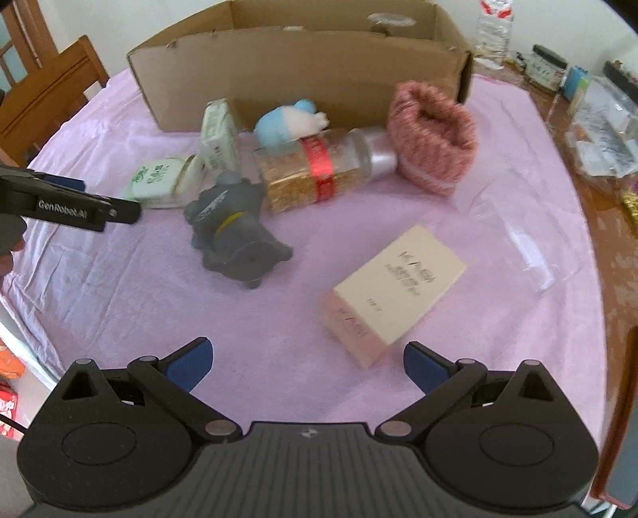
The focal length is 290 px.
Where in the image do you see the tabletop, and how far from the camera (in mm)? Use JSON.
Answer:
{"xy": [120, 279], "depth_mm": 184}

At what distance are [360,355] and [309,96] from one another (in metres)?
0.183

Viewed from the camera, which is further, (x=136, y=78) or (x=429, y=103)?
(x=136, y=78)

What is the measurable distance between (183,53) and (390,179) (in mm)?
195

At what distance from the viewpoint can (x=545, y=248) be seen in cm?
17.3

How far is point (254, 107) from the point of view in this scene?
0.710ft

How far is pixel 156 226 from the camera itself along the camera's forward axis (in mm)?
204

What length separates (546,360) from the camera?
0.136 m

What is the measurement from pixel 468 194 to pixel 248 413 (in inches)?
8.37

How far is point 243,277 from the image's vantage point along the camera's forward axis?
16.4cm

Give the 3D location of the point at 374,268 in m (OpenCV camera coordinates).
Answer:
(0.032, -0.002, 0.143)

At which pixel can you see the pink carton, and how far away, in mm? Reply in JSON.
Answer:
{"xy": [395, 291], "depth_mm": 136}

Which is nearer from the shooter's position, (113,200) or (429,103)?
(429,103)

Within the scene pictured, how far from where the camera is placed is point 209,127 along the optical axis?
189 millimetres

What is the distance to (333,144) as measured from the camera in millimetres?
171

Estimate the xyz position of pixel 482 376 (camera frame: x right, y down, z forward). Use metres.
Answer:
(0.052, 0.031, 0.075)

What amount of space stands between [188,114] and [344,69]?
15.6cm

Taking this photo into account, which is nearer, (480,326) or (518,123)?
(480,326)

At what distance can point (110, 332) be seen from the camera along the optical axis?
16.5cm
